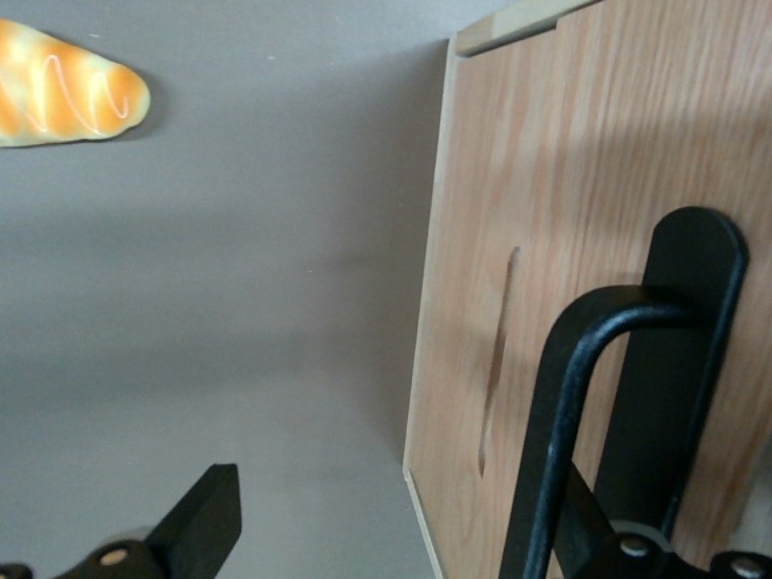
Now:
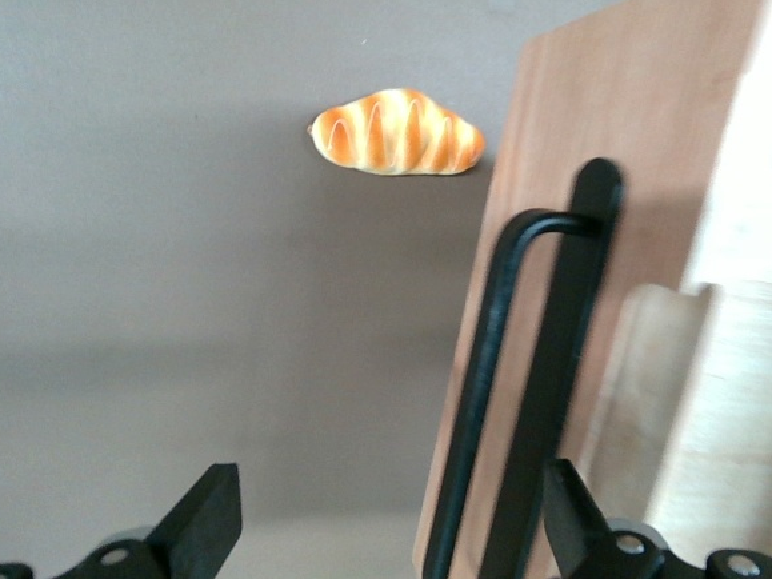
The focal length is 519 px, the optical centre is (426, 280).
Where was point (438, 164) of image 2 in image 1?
[61, 126]
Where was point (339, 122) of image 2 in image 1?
out of view
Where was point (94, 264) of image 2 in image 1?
out of view
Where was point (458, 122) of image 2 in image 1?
[75, 60]
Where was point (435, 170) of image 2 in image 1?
[63, 134]
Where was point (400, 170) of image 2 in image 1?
[4, 138]
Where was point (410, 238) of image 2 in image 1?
[82, 230]
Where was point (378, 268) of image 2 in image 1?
[44, 274]
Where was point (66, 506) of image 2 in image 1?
out of view
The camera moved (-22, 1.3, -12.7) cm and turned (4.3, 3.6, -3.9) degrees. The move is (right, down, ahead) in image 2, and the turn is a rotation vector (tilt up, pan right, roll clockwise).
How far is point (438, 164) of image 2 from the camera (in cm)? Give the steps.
Same point in image 1: (61, 126)
Lens distortion: small
With the camera's turn undone = (61, 126) rotated by (-4.3, -3.6, 3.9) degrees = (29, 135)
Disparity in x = 29 - 438 = -409 px
Pixels from centre = 29 - 426 = -397 px
Depth = (focal length * move right - pixels from centre * move ahead) / disparity = (519 * (-22) - (-397) * (-12.7)) / (-409) = (-11418 - 5041.9) / (-409) = -16459.9 / (-409) = 40.2 cm
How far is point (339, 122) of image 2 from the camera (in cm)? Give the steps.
Same point in image 1: out of view, so can't triangulate
Estimated depth: about 37.0 cm
